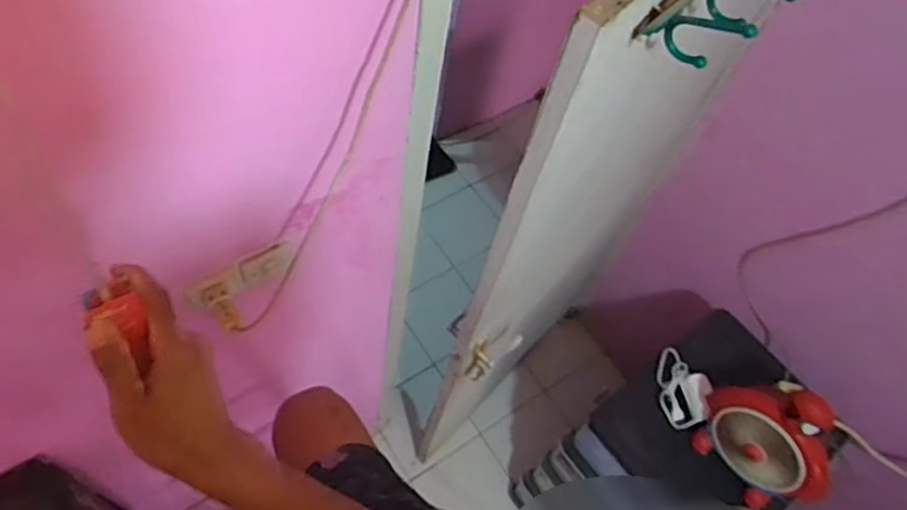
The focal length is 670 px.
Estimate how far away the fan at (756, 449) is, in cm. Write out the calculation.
Endpoints: (691, 442), (826, 442)
Physical size: about 27.8 cm
Size in the image = 826 - 691 = 135 px
Distance = focal length * physical size / size in the image = 670 * 27.8 / 135 = 138.0 cm
